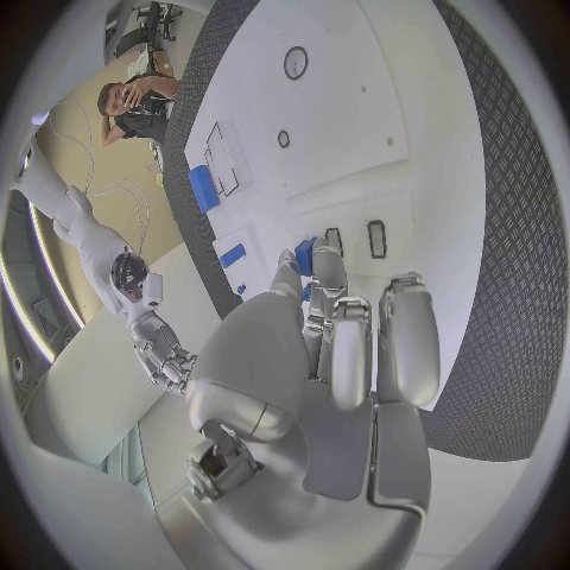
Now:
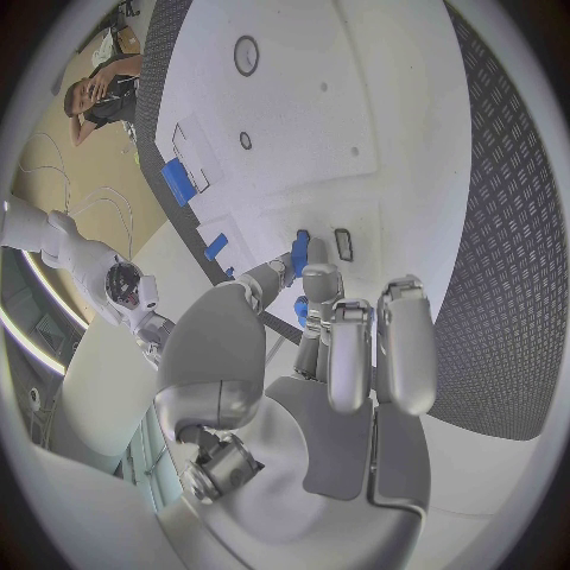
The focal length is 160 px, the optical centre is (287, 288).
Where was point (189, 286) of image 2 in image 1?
[193, 314]
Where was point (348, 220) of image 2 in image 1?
[383, 210]
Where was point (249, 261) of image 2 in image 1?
[265, 275]
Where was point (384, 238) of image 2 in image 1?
[416, 229]
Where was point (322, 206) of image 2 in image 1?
[355, 200]
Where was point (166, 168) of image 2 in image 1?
[194, 173]
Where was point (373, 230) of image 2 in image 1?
[406, 221]
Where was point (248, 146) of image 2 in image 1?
[286, 144]
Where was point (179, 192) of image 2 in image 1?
[203, 198]
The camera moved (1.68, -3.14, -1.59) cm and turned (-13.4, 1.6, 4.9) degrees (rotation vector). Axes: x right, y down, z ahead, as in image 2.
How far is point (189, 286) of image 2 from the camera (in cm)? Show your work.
Same point in image 1: (193, 314)
Lens distortion: too large to triangulate
Depth by eye ≈ 147.2 cm
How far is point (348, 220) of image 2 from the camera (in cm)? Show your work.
Same point in image 1: (383, 210)
Lens distortion: too large to triangulate
Depth by eye ≈ 9.8 cm
